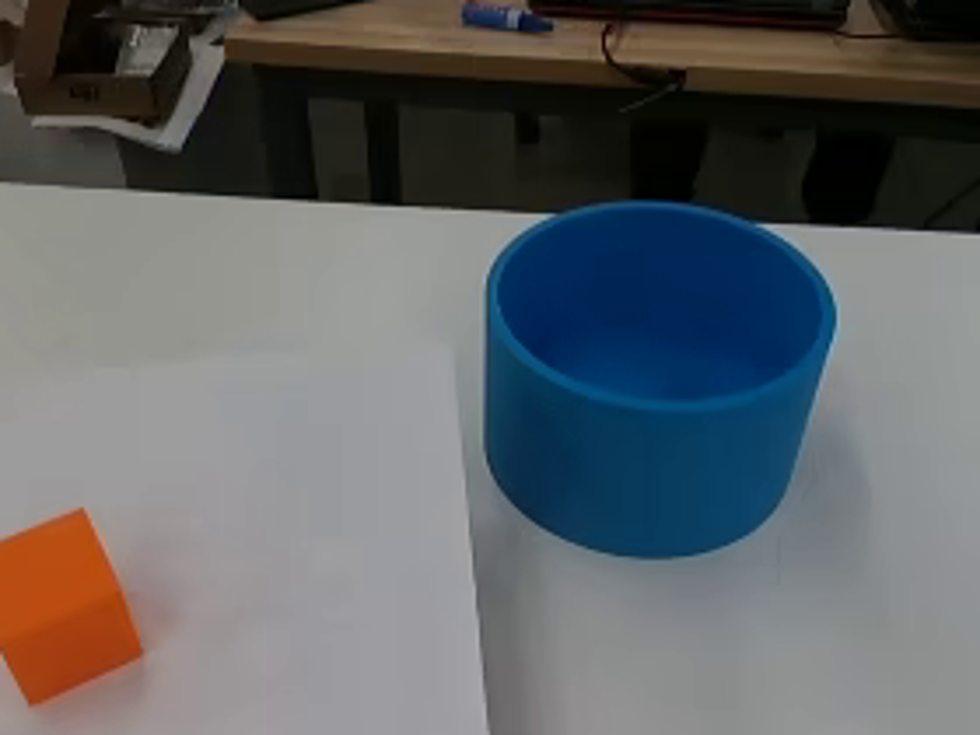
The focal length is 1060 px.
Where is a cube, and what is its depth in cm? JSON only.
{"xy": [54, 603], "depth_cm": 34.4}
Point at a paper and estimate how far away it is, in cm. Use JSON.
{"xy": [299, 554], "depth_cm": 40.5}
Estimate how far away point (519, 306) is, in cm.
56.4
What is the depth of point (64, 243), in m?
0.732
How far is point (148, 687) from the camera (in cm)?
36.6
